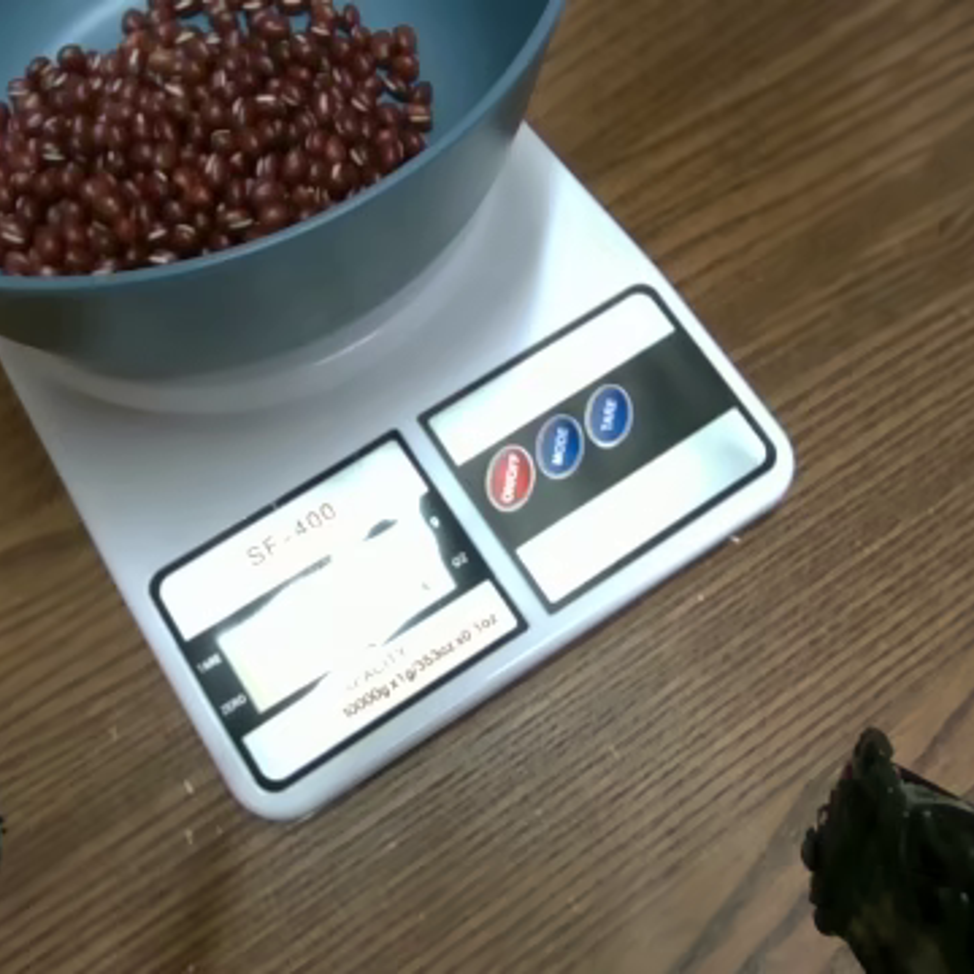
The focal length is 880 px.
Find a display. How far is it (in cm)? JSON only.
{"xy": [339, 604], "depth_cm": 19.8}
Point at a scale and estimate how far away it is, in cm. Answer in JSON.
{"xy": [380, 509], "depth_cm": 20.5}
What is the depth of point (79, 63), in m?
0.222
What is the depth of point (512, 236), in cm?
22.7
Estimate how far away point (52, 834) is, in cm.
20.0
